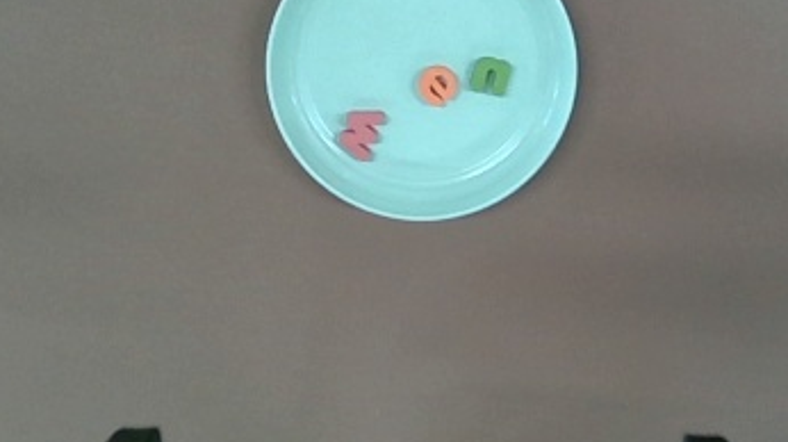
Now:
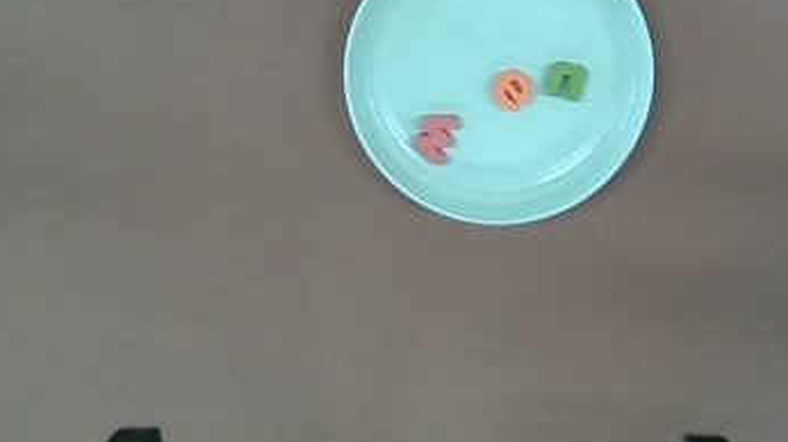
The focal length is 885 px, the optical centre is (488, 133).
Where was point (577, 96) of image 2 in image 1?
[502, 92]
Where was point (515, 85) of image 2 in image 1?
[440, 80]
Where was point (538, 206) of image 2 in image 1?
[464, 201]
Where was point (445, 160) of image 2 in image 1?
[370, 157]
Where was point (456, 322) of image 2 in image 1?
[384, 319]
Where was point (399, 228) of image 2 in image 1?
[325, 226]
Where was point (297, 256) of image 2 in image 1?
[220, 256]
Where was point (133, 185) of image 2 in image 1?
[48, 186]
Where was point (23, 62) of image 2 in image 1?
out of view
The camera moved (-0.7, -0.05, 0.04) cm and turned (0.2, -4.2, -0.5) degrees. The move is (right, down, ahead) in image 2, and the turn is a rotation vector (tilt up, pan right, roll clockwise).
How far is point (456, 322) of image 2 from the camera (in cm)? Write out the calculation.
In image 1: (384, 319)
Lens distortion: small
Without the rotation = (384, 319) rotated by (-0.2, 4.2, 0.5) degrees = (448, 320)
Shift in x = 448 − 456 = -8 px, too small to triangulate
Depth by eye ≈ 63.8 cm
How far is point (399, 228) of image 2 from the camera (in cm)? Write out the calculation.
In image 1: (325, 226)
Lens distortion: small
Without the rotation = (325, 226) rotated by (-0.2, 4.2, 0.5) degrees = (390, 227)
Shift in x = 390 − 399 = -9 px, too small to triangulate
Depth by eye ≈ 62.0 cm
